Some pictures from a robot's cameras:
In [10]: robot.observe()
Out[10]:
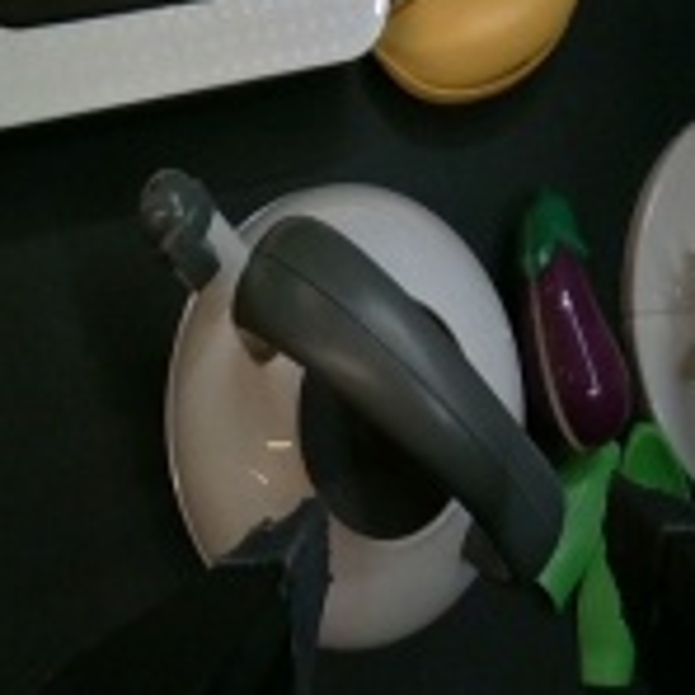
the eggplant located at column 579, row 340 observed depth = 11 in
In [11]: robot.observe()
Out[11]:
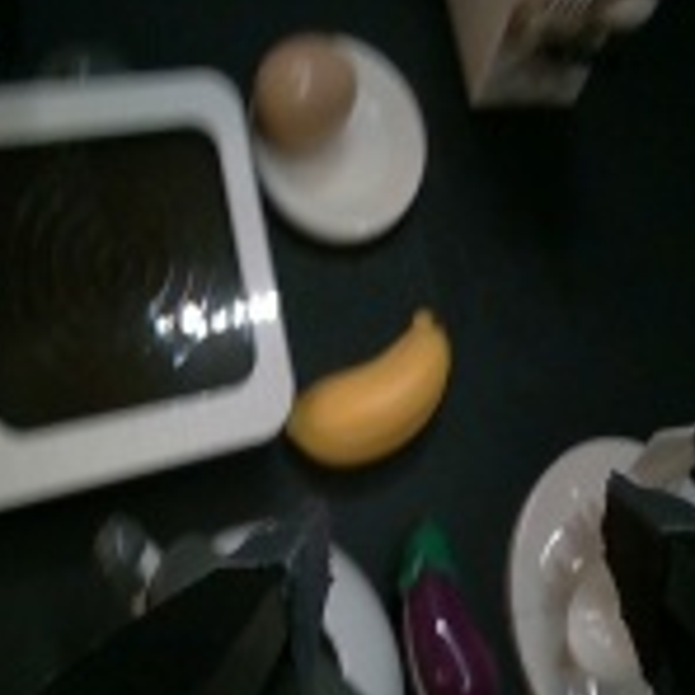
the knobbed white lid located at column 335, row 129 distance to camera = 18 in
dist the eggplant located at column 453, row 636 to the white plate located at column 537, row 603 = 3 in
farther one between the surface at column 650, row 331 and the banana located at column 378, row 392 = the surface at column 650, row 331
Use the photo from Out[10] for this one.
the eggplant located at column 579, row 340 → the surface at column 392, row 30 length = 5 in
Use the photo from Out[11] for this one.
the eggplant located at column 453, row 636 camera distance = 13 in
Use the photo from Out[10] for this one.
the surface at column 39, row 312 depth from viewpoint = 11 in
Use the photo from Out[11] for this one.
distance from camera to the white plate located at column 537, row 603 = 15 in
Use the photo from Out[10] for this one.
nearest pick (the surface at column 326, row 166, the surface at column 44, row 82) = the surface at column 44, row 82
